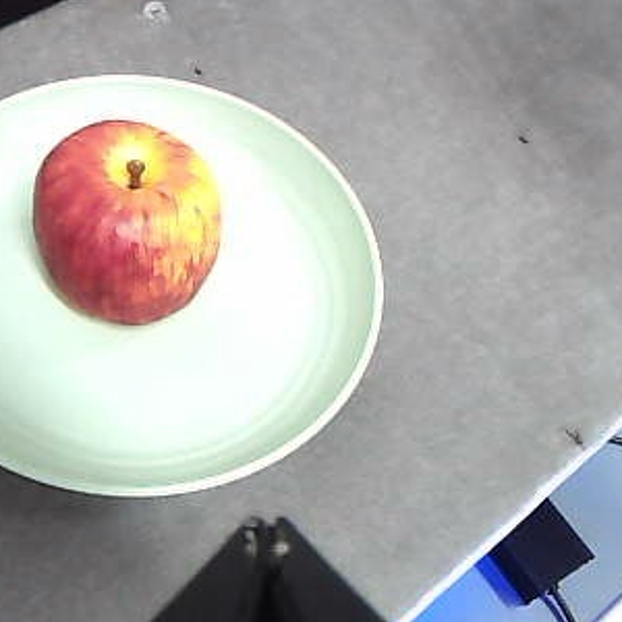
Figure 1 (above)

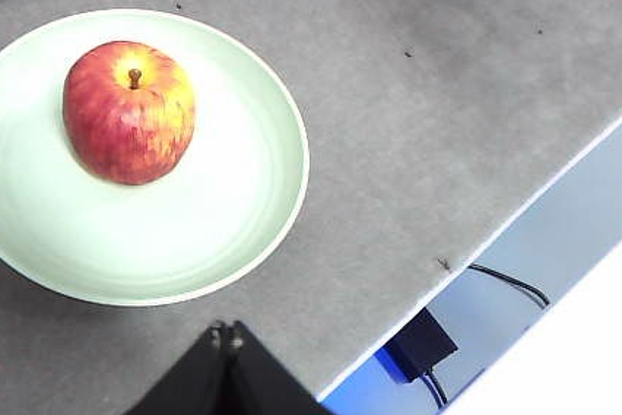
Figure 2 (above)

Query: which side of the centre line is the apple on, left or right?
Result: Left
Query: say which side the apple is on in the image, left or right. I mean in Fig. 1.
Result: Left
